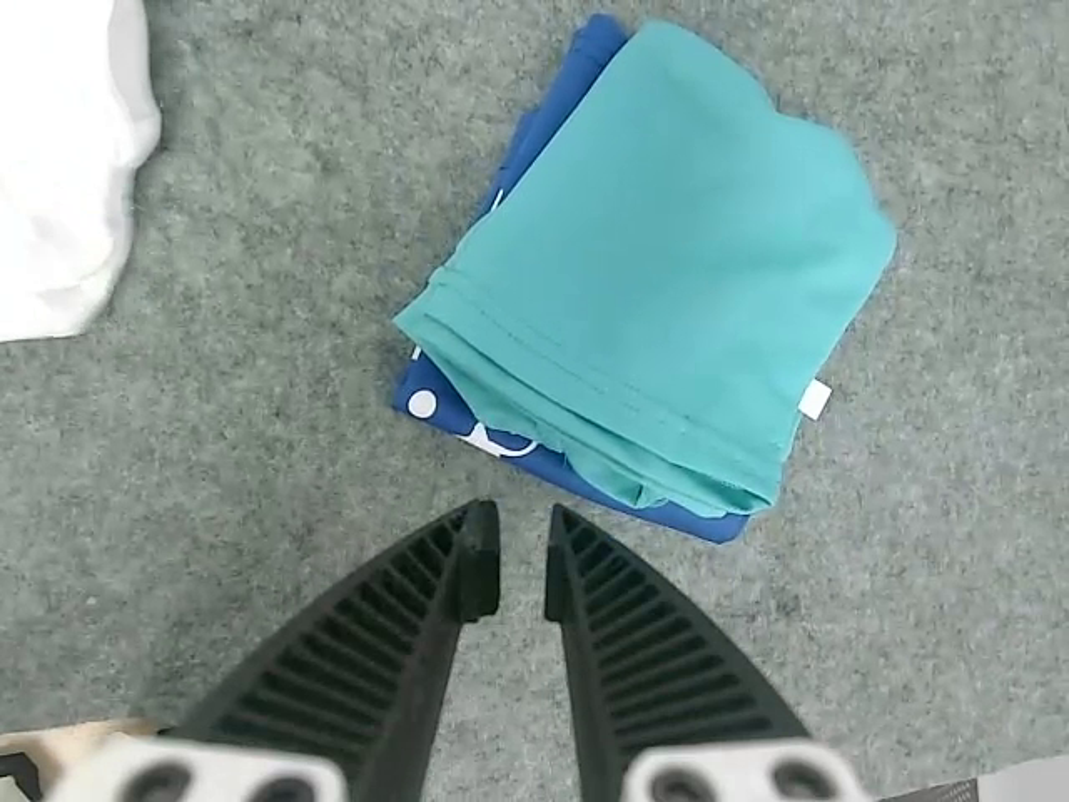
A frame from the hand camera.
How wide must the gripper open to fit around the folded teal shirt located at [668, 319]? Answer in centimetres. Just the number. 14.2
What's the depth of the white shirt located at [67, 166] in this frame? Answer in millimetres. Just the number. 248
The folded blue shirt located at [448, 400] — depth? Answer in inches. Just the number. 10.8
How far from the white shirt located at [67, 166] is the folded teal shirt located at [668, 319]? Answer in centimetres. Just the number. 20.8
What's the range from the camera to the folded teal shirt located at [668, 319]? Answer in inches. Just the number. 10.8
